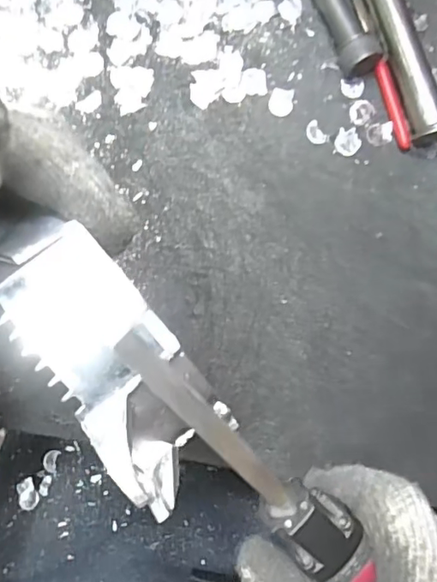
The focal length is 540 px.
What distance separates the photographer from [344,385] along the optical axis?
1.037 ft

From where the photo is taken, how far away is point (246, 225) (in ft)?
1.060

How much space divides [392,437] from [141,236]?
183 mm

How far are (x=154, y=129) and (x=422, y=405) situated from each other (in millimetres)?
226

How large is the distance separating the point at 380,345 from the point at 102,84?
0.228 meters

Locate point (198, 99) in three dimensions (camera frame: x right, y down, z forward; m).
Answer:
(-0.013, -0.118, 0.331)

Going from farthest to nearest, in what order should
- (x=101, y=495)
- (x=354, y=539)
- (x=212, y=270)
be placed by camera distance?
(x=101, y=495) → (x=212, y=270) → (x=354, y=539)

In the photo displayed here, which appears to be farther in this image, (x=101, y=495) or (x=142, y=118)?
(x=101, y=495)

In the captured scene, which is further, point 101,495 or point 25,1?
point 101,495

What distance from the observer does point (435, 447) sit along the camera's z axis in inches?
12.48

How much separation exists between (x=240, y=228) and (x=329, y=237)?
5.4cm

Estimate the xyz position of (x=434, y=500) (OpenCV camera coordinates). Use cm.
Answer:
(11.8, 11.4, 30.8)

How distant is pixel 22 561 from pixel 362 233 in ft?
0.977

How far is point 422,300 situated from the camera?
33.1cm

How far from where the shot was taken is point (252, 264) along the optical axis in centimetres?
32.1

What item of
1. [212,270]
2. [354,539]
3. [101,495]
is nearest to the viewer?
[354,539]

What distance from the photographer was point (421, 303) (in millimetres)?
330

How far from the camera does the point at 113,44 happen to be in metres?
0.330

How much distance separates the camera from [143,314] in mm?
172

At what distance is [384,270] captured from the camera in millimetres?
330

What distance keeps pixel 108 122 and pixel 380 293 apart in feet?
0.632

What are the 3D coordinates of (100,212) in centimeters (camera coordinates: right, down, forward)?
(-3.9, -2.6, 17.7)
